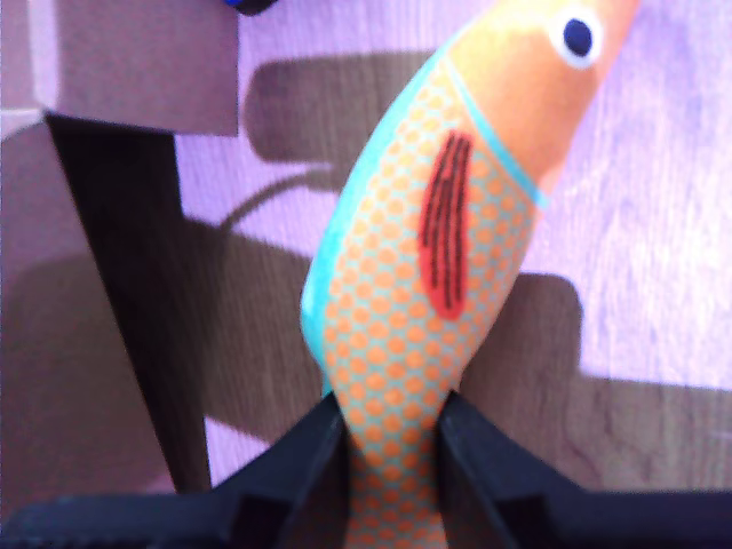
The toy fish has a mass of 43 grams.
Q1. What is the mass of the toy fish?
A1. 43 grams

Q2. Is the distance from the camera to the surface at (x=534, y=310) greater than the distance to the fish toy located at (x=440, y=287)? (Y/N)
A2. Y

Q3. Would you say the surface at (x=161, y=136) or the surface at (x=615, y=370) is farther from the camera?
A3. the surface at (x=161, y=136)

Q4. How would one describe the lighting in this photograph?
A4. The lighting is bright and uneven, with distinct shadows cast across the surface.

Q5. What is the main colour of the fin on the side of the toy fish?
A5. Red, with dark stripes

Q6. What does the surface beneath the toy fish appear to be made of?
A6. Wood or a wood-effect material

